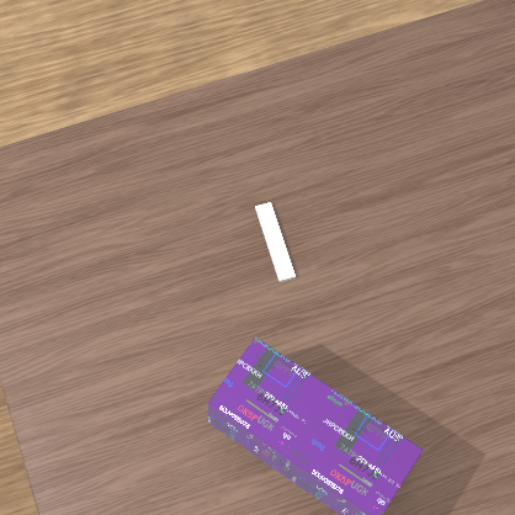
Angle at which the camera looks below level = 70°
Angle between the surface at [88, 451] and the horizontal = 0°
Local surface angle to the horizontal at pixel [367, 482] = 0°
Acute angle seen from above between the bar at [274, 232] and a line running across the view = 73°
